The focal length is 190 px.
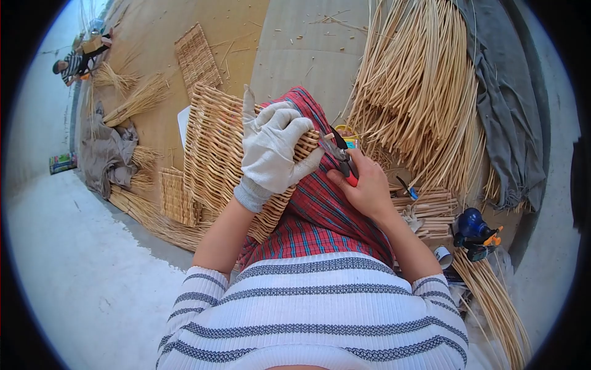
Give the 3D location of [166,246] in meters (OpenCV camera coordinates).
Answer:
(-0.887, 0.420, 1.018)

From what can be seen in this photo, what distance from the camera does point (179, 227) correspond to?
40.85 inches

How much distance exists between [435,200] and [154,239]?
5.613 ft

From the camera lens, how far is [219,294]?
0.876ft

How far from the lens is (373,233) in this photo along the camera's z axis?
14.42 inches

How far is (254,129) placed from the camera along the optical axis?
10.67 inches

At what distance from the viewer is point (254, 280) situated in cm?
23.2

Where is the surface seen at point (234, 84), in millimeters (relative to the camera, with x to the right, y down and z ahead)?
(-297, -479, 786)

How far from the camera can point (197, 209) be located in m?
0.948

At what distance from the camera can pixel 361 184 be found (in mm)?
315

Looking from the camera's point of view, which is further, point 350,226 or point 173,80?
point 173,80

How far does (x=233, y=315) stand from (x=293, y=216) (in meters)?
0.246

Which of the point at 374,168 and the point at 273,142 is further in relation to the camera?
the point at 374,168

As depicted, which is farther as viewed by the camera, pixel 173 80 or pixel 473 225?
pixel 173 80

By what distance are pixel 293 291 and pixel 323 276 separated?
0.143 ft

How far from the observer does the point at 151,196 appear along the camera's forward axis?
107.4 centimetres

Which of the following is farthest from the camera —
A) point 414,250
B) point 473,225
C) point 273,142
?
point 473,225

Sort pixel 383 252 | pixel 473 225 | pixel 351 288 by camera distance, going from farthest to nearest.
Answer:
pixel 473 225 → pixel 383 252 → pixel 351 288

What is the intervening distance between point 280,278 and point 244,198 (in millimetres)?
135

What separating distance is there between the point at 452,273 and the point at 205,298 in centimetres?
112.1

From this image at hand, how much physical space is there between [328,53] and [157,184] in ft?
4.183

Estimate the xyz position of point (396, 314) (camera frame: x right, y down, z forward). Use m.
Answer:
(0.117, 0.151, 0.161)

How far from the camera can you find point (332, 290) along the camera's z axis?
206 millimetres
